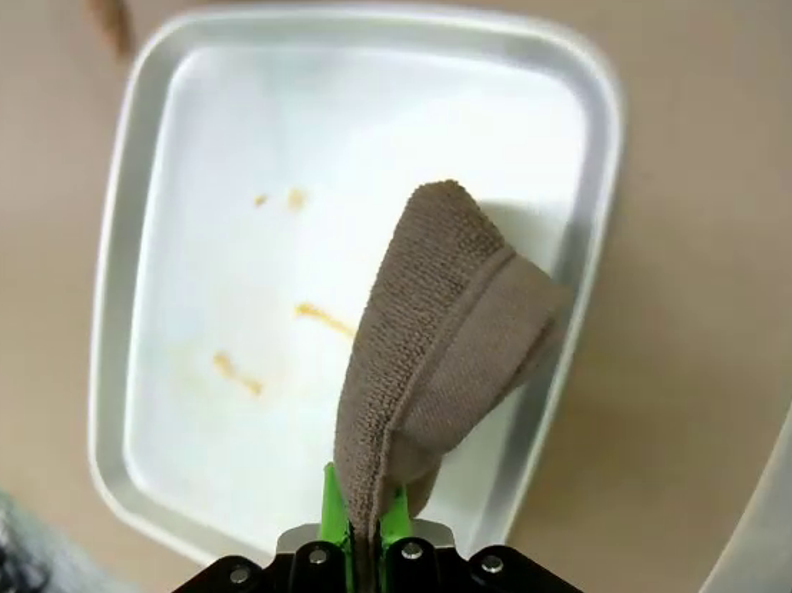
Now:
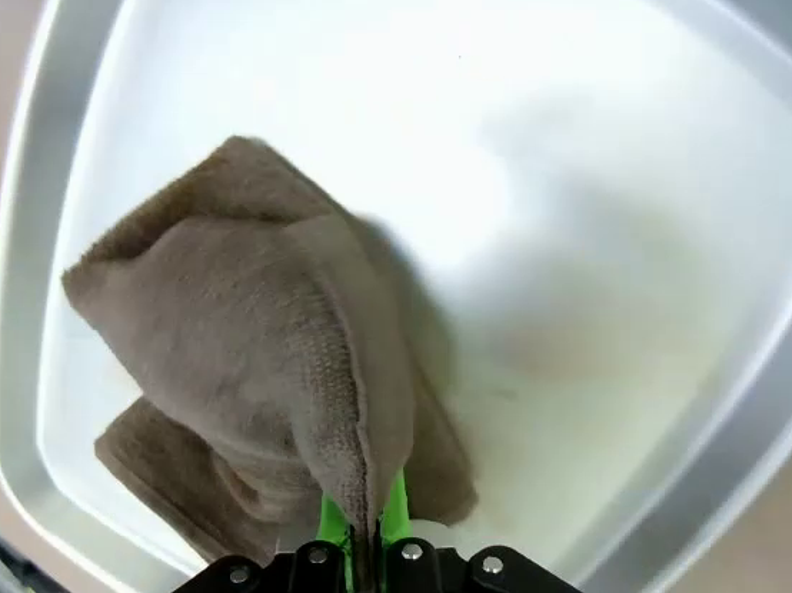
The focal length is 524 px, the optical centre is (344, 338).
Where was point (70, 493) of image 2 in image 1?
[150, 489]
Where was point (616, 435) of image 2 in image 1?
hidden
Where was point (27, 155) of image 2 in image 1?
[112, 245]
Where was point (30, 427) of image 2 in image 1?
[121, 436]
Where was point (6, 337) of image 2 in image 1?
[104, 365]
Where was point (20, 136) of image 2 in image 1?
[107, 234]
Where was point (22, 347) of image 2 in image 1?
[115, 372]
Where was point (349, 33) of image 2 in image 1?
[272, 146]
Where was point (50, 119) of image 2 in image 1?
[124, 223]
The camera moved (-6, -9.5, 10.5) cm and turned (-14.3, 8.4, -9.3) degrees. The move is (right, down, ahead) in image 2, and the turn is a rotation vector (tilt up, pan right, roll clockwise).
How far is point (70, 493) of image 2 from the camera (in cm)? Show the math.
In image 1: (150, 489)
Lens distortion: too large to triangulate
Depth ≈ 25.6 cm
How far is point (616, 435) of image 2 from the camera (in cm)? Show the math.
In image 1: hidden, so can't triangulate
Depth ≈ 16.4 cm
